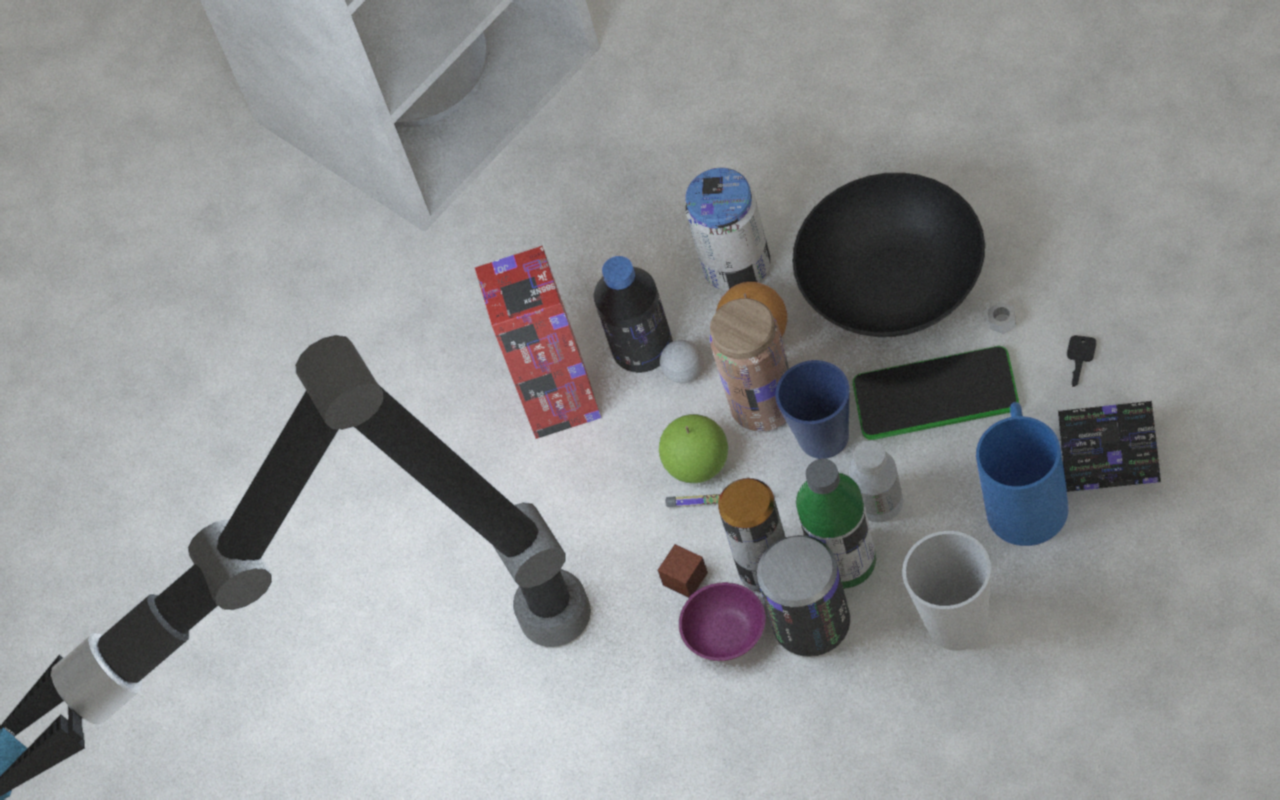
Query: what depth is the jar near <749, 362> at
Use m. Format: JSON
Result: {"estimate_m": 3.36}
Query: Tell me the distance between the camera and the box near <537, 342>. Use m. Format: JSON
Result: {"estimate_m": 3.37}
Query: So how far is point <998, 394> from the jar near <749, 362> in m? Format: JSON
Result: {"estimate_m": 0.26}
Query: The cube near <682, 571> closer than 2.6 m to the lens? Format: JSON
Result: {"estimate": false}
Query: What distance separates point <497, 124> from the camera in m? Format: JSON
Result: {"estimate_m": 3.70}
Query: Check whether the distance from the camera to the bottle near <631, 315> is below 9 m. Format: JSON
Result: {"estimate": true}
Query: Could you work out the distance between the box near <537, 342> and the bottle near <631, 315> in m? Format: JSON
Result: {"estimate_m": 0.12}
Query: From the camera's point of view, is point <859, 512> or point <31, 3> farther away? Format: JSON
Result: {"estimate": "point <31, 3>"}
